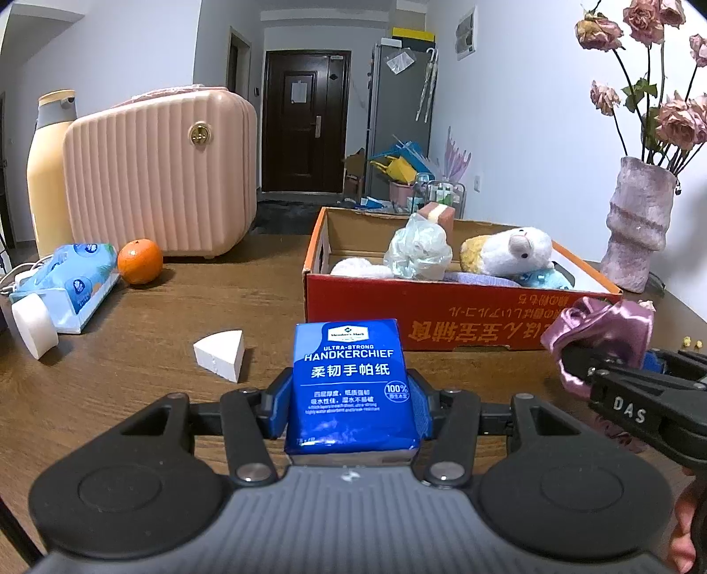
Question: Estimate the real-world distance between the cloth at <597, 334> and the point at <157, 487>. (in cm) Roughly is fine. Leave out the unit.
Answer: 23

Question: Estimate the real-world distance between the point at <292, 232> and the pink suitcase at <159, 177>. (in cm) Roughly is fine. Leave out the unit.
Answer: 86

Question: Estimate the real-world distance between the point at <221, 216> and the wooden table at <133, 353>. (in cm) Roughly is fine. Leave out the unit.
Answer: 22

Question: Estimate the real-world distance between the white foam wedge at <221, 353> and the red cardboard box at <442, 325>. (in cm) Roughly is fine. Leave out the unit.
Answer: 18

Question: Estimate the real-world distance between the blue handkerchief tissue pack at <351, 384> and the point at <102, 346>. (in cm) Roughly is fine. Leave out the unit.
Answer: 27

Question: Estimate the real-world distance between the point at <351, 73> and the point at <399, 92>. (in cm) Roughly is fine. Leave out the unit.
Answer: 194

Question: Estimate the distance between the camera and the white foam wedge at <221, 353>. (in cm) Roughly is fine. Leave out the unit.
Answer: 24

